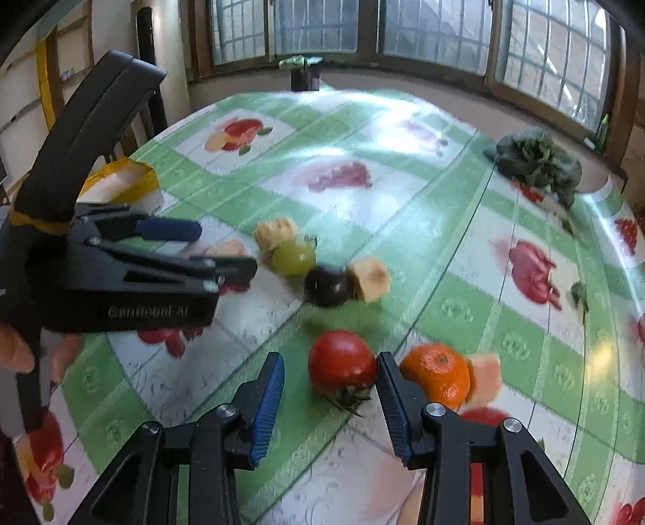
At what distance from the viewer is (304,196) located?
249 mm

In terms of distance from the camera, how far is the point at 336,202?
0.241m

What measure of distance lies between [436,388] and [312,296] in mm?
85

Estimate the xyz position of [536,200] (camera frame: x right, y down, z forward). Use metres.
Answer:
(0.314, -0.103, 0.290)

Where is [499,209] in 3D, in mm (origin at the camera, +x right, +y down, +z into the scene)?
(203, -67, 252)

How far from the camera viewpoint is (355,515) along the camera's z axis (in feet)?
0.246

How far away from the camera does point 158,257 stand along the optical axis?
107 millimetres

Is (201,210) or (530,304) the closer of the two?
(530,304)

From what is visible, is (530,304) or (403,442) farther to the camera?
(530,304)

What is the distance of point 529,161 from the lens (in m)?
0.292

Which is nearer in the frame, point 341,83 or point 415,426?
point 415,426

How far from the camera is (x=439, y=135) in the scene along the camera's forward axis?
0.395 m

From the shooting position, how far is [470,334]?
0.142m

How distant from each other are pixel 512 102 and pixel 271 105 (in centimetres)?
108.0

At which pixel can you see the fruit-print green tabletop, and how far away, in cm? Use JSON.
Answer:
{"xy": [430, 229], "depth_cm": 21.6}

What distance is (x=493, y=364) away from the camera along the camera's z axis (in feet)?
0.343

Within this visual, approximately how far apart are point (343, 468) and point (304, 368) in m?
0.056

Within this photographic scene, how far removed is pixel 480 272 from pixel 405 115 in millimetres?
360
